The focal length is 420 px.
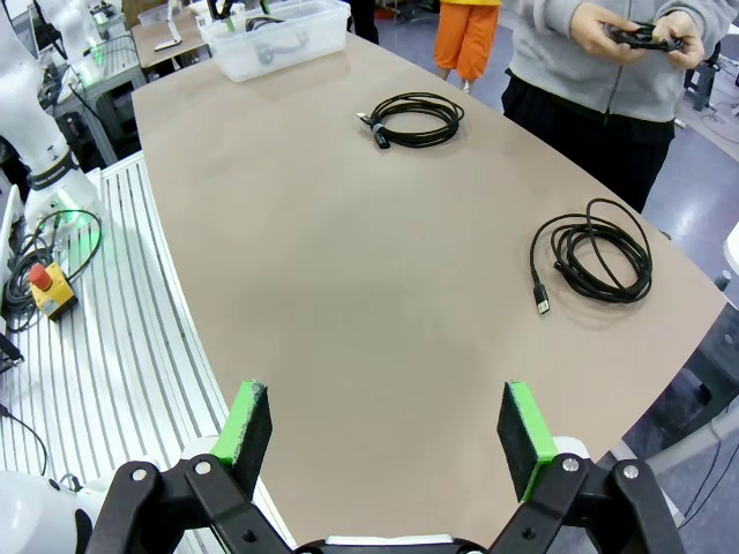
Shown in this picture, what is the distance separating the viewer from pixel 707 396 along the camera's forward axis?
1.100 metres

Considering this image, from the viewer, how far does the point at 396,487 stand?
335 mm

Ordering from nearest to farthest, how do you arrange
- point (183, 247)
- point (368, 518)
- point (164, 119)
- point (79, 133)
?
point (368, 518) < point (183, 247) < point (164, 119) < point (79, 133)

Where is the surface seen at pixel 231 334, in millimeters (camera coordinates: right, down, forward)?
(-153, 53, 437)

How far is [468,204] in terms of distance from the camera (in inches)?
21.41

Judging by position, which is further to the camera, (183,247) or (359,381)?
(183,247)

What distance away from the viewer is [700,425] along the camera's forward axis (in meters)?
0.960

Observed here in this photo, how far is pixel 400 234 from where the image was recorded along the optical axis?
0.514m

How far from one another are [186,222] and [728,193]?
2.892 meters

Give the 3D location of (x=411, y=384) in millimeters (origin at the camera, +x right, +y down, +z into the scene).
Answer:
(38, 96, 395)

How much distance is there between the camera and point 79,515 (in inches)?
11.14

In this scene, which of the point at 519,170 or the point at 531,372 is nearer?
the point at 531,372

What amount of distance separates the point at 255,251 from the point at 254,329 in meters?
0.117

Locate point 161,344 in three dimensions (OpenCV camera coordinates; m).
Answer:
(-0.338, 0.094, 0.607)

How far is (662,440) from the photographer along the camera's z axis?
1.086m

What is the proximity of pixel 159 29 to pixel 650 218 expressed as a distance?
2.895 metres

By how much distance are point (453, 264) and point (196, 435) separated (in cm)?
40.9

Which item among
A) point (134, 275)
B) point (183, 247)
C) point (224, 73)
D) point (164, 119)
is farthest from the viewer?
point (224, 73)

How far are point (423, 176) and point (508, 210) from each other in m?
0.133

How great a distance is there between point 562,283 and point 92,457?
69.1 centimetres

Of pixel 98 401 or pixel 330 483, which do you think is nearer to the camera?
pixel 330 483

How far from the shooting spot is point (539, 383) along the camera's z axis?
1.264 ft

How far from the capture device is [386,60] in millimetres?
852
